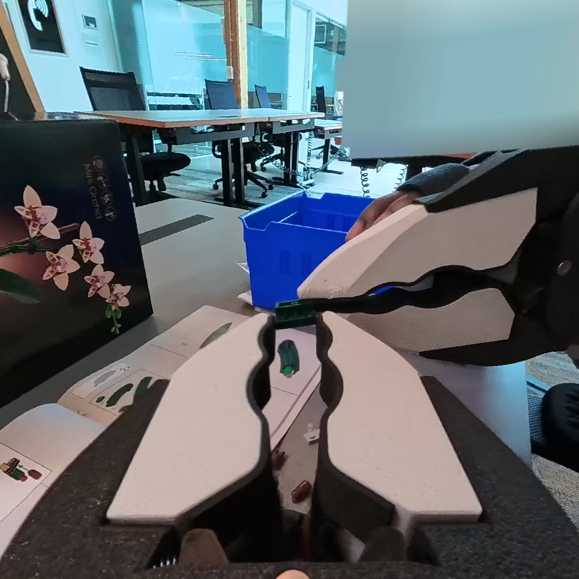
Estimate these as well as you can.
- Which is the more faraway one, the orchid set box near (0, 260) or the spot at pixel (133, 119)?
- The spot at pixel (133, 119)
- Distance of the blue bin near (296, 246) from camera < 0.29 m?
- No
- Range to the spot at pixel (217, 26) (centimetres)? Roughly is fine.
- Around 533 cm
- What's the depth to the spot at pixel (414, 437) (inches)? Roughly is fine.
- Around 3 in
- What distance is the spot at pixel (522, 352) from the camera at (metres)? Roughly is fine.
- Around 0.16 m
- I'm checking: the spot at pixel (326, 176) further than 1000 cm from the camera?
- No
